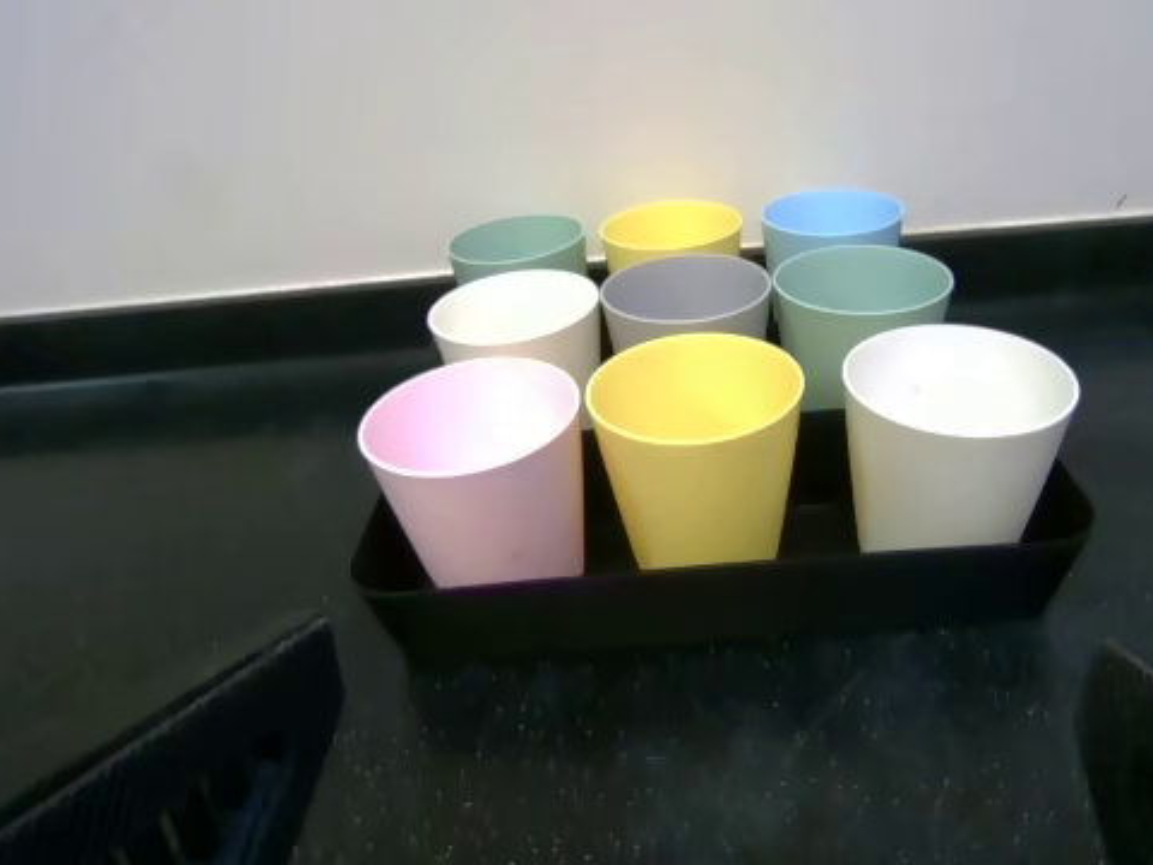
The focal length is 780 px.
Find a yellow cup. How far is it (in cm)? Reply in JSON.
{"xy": [695, 445], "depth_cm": 23.7}
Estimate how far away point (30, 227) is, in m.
0.482
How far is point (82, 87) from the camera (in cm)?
44.0
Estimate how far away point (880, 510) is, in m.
0.270
